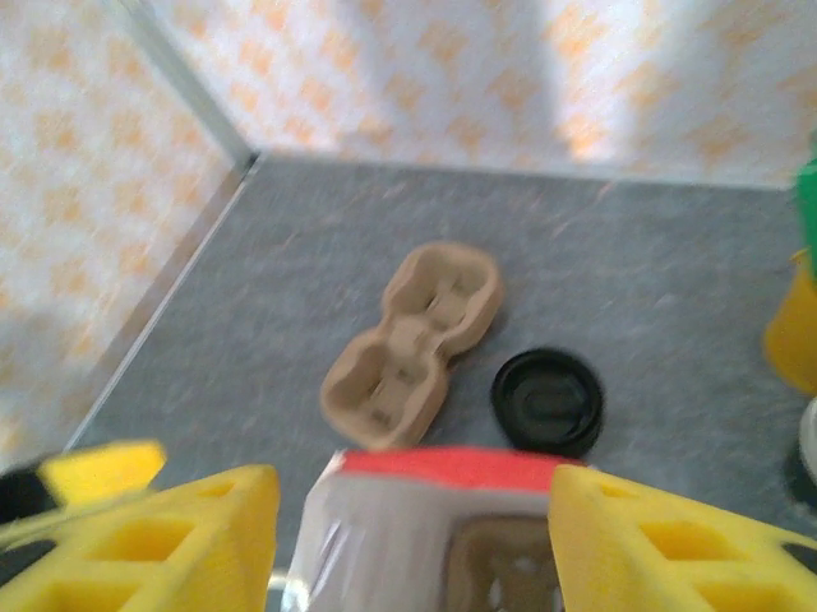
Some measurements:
L/R offset to the yellow holder at (789, 341) from the tips? Answer in a sentence. Answer: I need to move sideways to line up with the yellow holder at (789, 341), and the move is 29.6 cm to the right.
How far forward, along the gripper's axis, is the yellow holder at (789, 341) from the tips of the jaws? Answer in a sentence. Answer: The axial distance from the jaws to the yellow holder at (789, 341) is 26.8 cm.
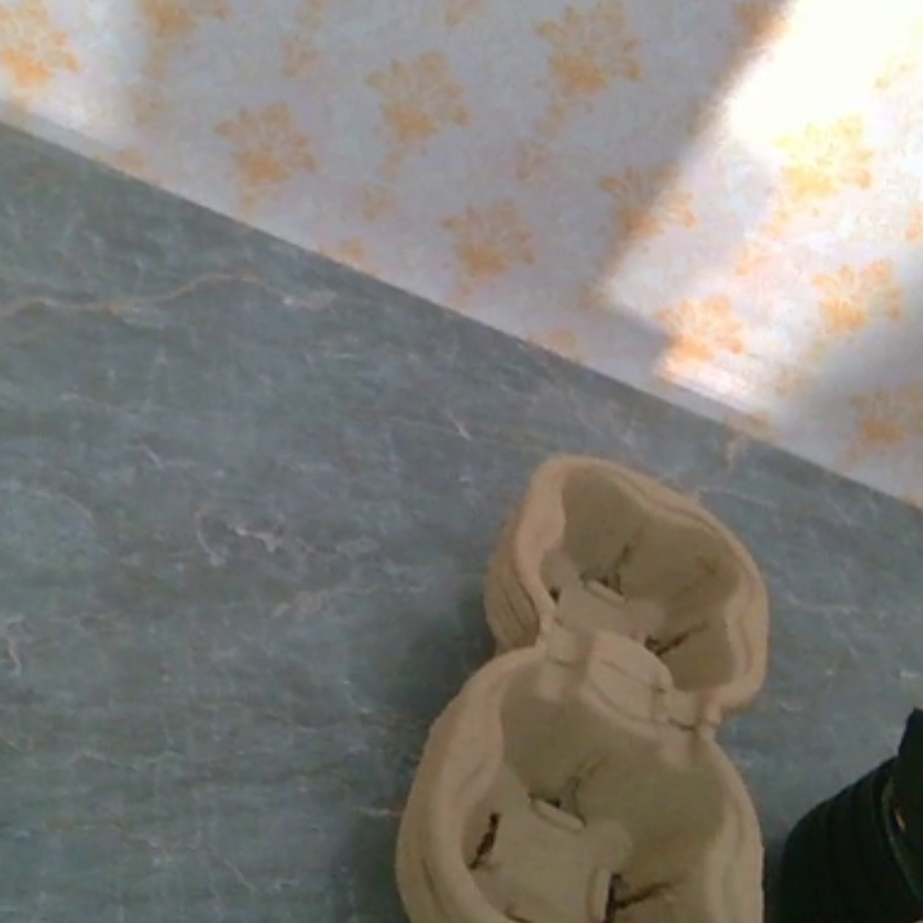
L/R offset to the brown pulp cup carrier at (579, 836) from the tips? Answer in a sentence. Answer: I need to move sideways to line up with the brown pulp cup carrier at (579, 836), and the move is 5.4 cm to the right.
How far forward, along the gripper's axis, is the brown pulp cup carrier at (579, 836) from the tips of the jaws? Answer in a sentence. Answer: The axial distance from the jaws to the brown pulp cup carrier at (579, 836) is 15.8 cm.
